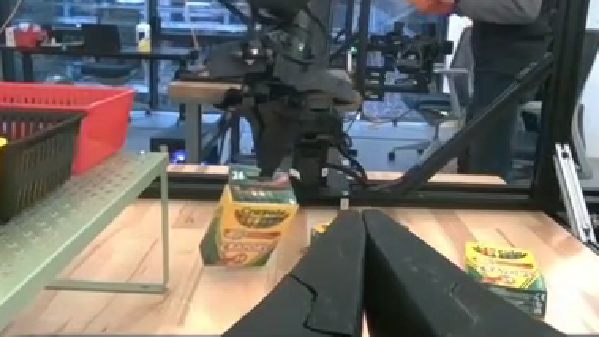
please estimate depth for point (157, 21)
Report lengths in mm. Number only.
3666
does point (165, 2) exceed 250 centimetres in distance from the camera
yep
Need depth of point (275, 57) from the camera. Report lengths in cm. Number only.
50.1
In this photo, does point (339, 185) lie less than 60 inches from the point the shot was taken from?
yep
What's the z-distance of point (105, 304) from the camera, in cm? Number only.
49.5
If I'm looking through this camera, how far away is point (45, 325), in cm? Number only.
45.8
